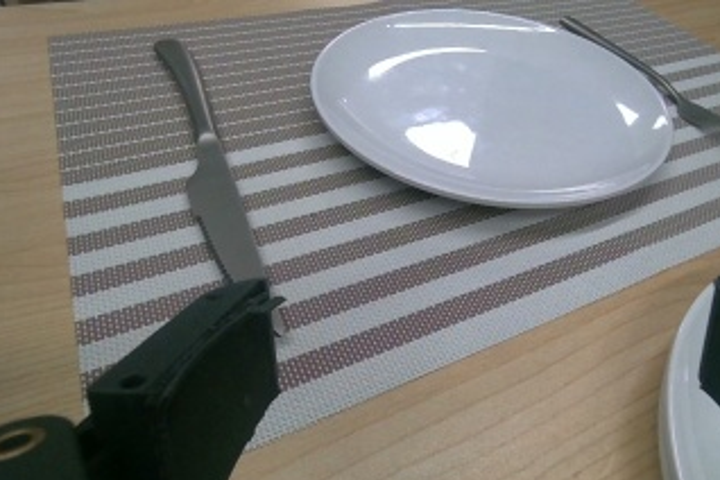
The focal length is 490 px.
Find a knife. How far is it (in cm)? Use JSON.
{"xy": [213, 195], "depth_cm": 21.6}
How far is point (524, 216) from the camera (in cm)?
23.5
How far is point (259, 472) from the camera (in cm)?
14.7
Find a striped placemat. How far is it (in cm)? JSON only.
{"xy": [415, 277], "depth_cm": 20.3}
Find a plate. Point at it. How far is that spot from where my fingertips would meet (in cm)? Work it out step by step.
Where the fingertips would meet: at (481, 299), depth ≈ 11.2 cm
Plate: at (485, 107), depth ≈ 28.7 cm
Forward = object depth − fingertip depth = 28.7 − 11.2 = 17.5 cm
Right of the fingertips ≈ 1.9 cm
Down from the fingertips ≈ -10.2 cm
Total distance = √(forward² + right² + down²) = √(17.5² + 1.9² + (-10.2)²) = 20.3 cm
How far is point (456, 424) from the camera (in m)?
0.163
